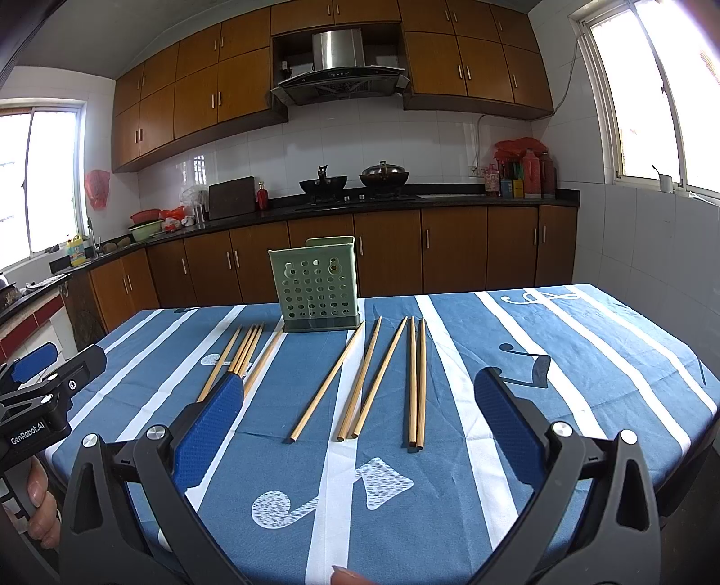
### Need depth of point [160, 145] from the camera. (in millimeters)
1510 mm.

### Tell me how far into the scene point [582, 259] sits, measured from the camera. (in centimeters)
146.5 cm.

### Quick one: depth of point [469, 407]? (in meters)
0.266 m.

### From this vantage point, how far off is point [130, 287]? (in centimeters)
141.4 cm.

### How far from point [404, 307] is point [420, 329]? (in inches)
3.9 in.

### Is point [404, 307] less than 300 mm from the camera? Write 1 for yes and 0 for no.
0

